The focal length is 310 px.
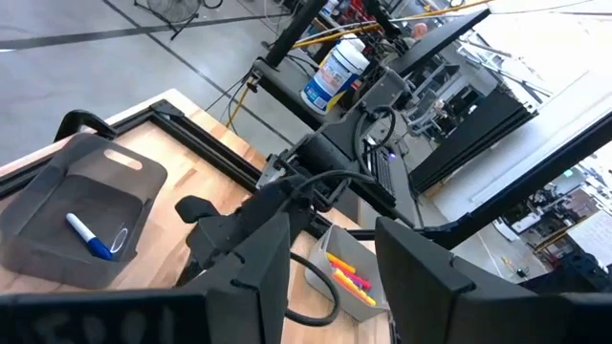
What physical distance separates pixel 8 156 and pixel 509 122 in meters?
4.22

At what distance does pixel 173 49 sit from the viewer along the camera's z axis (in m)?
2.78

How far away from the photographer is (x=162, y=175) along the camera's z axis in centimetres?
50.3

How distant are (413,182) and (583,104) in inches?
80.91

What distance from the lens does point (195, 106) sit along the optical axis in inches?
32.87

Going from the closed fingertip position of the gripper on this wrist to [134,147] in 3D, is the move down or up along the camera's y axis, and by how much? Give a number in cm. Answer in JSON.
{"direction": "up", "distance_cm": 7.3}

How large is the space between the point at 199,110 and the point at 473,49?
180.94 inches

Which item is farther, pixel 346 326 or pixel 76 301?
pixel 346 326

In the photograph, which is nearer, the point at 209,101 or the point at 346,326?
the point at 346,326

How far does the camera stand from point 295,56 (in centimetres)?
121.9

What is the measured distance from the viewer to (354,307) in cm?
65.4

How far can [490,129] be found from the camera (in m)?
3.58

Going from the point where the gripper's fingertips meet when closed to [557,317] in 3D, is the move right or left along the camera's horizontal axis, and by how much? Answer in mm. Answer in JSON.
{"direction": "right", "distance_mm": 21}

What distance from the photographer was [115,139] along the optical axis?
587 millimetres

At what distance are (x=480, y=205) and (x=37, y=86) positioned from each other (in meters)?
2.09

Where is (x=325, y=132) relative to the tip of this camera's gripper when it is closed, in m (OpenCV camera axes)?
(0.011, -0.071, 0.273)

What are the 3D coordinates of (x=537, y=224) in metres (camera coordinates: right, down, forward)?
(3.328, 0.715, 4.450)

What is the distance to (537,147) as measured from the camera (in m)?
3.71

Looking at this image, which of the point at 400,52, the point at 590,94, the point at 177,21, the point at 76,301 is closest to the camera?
the point at 76,301

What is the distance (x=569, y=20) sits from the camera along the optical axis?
138.91 inches

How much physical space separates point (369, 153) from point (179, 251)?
834 millimetres

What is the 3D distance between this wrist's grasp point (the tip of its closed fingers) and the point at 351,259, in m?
0.68

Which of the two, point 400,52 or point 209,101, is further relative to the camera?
point 209,101

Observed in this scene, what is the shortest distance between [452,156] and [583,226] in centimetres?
182.8

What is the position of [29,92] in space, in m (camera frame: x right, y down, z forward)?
(-1.408, -0.417, 1.544)

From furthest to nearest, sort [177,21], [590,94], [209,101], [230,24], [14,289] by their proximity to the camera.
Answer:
[230,24] → [590,94] → [177,21] → [209,101] → [14,289]

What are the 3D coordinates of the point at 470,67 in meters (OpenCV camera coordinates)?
(2.362, -1.565, 4.472)
